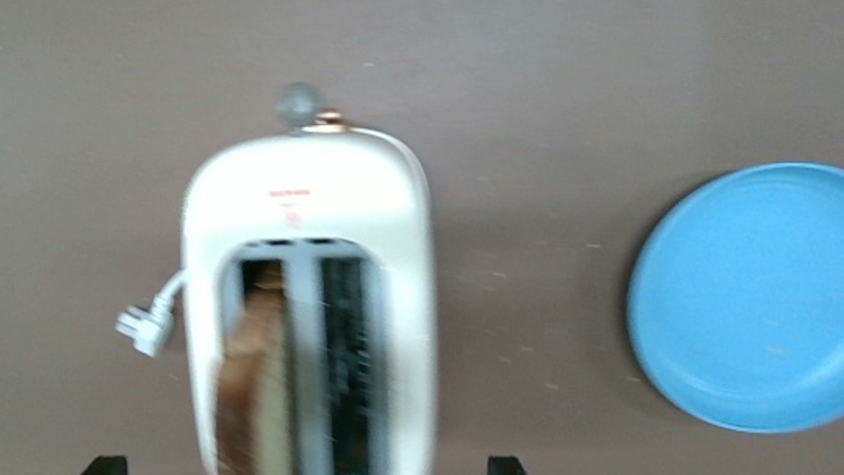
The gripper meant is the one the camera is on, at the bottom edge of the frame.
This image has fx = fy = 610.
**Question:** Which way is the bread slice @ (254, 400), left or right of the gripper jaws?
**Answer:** left

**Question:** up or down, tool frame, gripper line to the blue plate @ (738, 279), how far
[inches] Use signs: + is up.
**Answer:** 0.3

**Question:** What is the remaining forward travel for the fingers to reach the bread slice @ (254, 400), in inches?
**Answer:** 3.5

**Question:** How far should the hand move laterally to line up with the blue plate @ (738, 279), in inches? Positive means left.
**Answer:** -11.7

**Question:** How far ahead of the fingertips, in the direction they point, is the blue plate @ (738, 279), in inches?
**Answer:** 11.1

